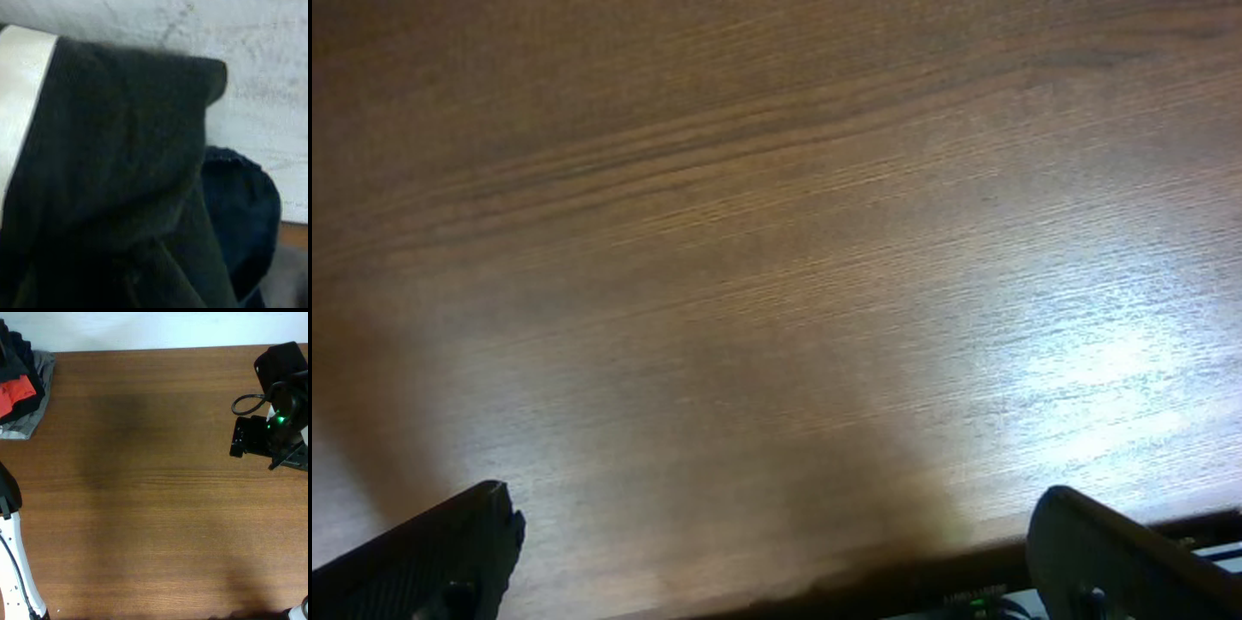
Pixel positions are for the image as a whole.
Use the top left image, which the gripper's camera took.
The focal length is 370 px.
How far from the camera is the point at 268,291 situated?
7.41 inches

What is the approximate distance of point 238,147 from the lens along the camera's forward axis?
17.7cm

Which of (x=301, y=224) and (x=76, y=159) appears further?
(x=301, y=224)

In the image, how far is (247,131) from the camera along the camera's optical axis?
0.549 ft

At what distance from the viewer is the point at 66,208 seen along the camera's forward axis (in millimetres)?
87

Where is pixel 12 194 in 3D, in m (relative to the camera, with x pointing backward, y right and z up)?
(-0.082, -0.033, -0.009)

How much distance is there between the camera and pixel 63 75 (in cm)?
9.1

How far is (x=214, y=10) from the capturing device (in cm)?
11.2

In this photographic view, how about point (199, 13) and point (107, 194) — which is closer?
point (107, 194)

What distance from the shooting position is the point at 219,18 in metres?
0.115

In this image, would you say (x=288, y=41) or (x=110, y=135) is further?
(x=288, y=41)

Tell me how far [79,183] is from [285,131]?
10.8 cm

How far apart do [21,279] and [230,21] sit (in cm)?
9.2

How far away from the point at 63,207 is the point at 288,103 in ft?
0.331

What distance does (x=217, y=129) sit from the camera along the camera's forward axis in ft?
0.539

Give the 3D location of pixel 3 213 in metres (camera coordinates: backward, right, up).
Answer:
(-0.081, -0.035, -0.014)

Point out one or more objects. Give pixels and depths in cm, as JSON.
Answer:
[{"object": "clothes", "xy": [91, 165], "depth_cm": 8.9}, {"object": "white wall", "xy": [263, 26], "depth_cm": 11.8}]

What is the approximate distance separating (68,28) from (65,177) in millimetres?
54
